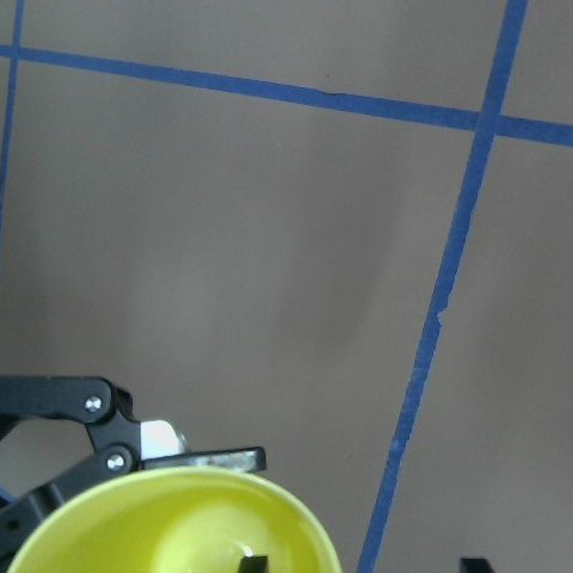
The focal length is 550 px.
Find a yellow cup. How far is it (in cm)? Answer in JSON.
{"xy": [177, 519], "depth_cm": 17.6}
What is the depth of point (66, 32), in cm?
42.4
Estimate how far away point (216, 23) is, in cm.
35.6
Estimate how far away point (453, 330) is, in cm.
29.9
